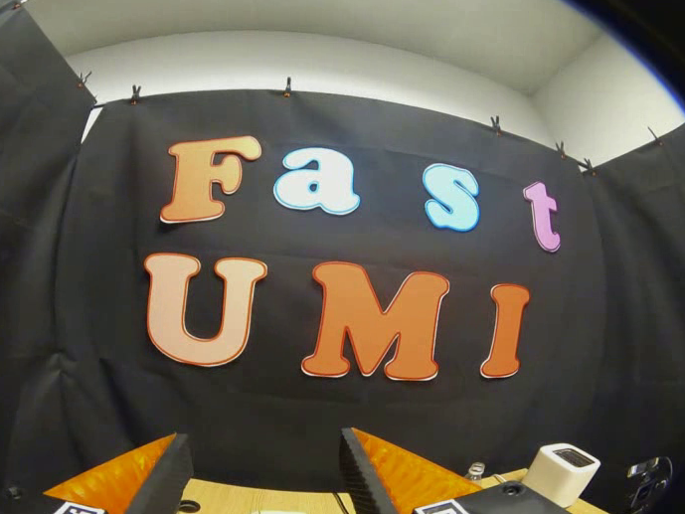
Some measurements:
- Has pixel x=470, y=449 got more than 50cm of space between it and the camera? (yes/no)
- yes
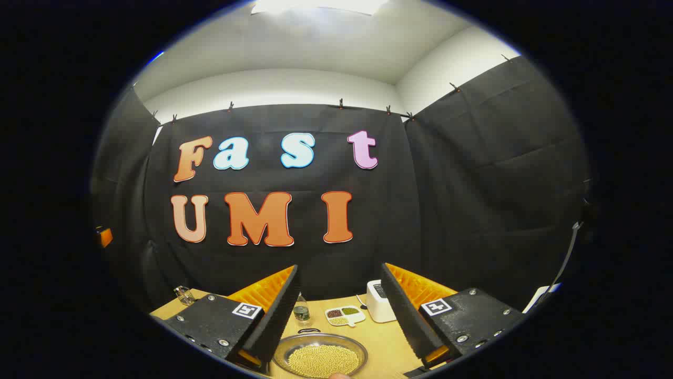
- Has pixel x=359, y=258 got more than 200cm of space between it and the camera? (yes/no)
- no
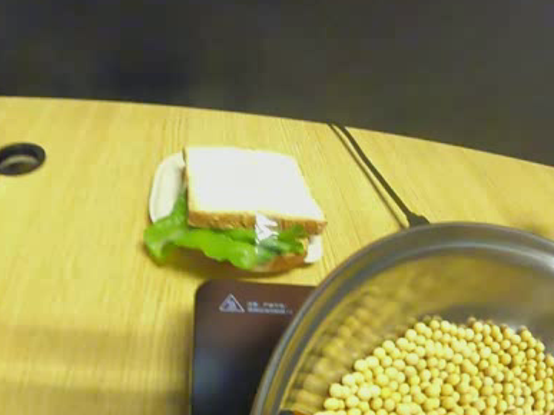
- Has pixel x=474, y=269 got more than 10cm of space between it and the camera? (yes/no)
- yes
